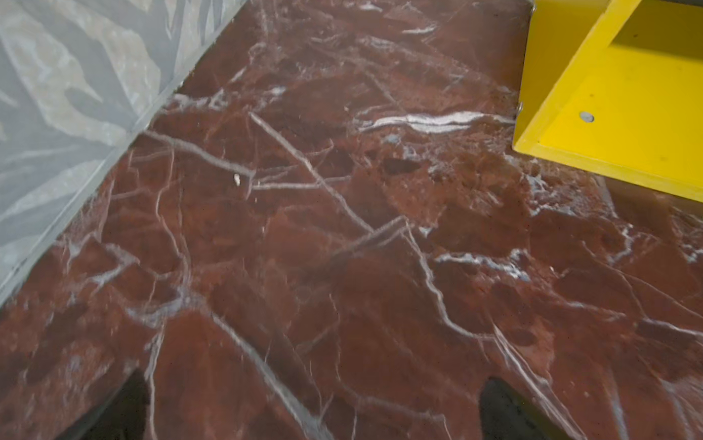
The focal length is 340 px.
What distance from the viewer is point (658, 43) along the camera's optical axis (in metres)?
0.31

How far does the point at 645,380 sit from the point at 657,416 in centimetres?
1.5

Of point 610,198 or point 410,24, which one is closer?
point 610,198

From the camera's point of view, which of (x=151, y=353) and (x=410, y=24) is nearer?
(x=151, y=353)

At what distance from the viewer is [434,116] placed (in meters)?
0.28

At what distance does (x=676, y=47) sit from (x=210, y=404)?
430mm

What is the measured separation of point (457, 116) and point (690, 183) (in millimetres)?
149

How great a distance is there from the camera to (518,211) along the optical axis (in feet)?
0.80

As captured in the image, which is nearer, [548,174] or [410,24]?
[548,174]

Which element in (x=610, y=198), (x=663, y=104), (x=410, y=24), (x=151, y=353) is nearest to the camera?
(x=151, y=353)

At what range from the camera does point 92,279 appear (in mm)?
205

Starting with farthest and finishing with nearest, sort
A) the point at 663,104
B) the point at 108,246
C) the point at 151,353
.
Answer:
the point at 663,104 > the point at 108,246 > the point at 151,353

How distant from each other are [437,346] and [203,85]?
269 millimetres

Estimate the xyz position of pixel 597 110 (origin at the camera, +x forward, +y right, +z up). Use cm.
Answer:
(27.4, 18.0, 7.7)

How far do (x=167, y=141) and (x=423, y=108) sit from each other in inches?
8.26

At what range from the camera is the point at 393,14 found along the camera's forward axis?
0.34 m

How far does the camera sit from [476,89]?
29.5cm

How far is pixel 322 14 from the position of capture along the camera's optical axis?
339 millimetres

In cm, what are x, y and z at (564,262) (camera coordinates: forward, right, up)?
(22.9, 12.9, -2.4)

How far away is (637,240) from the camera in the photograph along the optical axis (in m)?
0.24

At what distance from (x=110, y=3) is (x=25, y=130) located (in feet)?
0.41

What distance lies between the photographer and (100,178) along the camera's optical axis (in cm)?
24.0

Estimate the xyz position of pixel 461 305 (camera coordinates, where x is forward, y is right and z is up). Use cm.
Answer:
(21.3, 6.3, -4.7)
